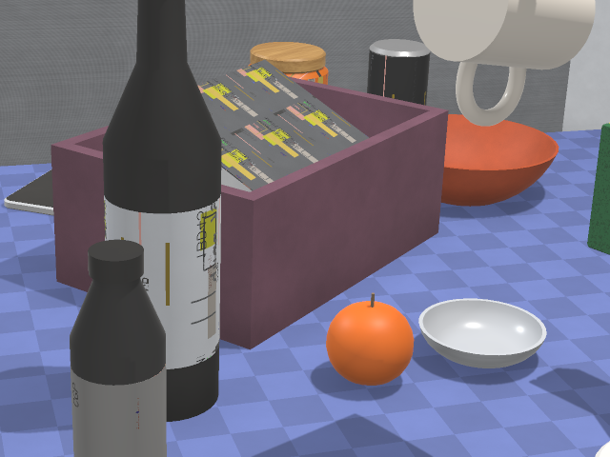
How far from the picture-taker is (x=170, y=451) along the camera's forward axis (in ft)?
2.602

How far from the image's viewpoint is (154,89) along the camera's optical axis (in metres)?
0.758

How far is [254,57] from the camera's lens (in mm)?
1233

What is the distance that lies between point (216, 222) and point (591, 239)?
0.860ft

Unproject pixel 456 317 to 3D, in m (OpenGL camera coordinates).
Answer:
(0.118, -0.070, -0.964)

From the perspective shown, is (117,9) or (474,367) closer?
(474,367)

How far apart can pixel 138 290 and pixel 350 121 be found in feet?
1.744

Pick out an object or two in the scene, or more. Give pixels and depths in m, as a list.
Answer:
- bowl (481, 332): 0.958 m

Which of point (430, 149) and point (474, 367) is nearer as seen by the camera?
point (474, 367)

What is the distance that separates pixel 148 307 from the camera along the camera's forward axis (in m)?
0.673

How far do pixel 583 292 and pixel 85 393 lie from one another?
0.517m

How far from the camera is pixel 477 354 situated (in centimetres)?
88.3

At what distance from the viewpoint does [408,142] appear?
106.5 cm

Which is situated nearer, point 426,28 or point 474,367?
point 426,28

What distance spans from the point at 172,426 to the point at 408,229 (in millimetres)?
361

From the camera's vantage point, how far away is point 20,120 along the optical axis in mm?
1597

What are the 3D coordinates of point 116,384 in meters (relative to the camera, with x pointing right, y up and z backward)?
(-0.102, -0.084, -0.667)

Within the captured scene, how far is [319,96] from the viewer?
117.6cm
